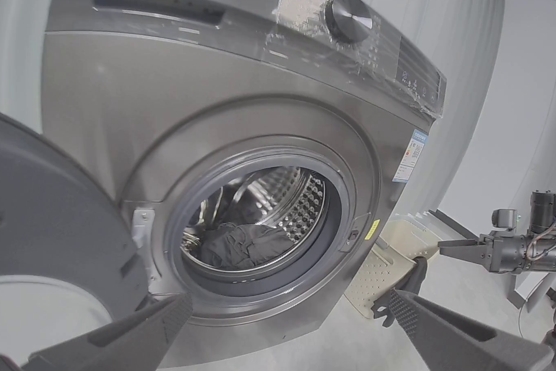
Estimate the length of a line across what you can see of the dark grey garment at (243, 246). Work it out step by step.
Physical size ≈ 22.6 cm
Edge pixels: (201, 245), (289, 249)
Size in the image = √((289 - 201)² + (249 - 245)²) = 88 px
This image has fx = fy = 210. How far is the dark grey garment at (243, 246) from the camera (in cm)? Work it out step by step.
Distance from the camera = focal length × physical size / size in the image = 210 × 22.6 / 88 = 53.9 cm
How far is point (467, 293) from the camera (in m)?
1.030
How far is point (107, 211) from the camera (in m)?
0.141
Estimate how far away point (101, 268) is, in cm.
14.0
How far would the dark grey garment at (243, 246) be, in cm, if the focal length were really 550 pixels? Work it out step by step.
Distance from the camera = focal length × physical size / size in the image = 550 × 22.6 / 88 = 141.2 cm
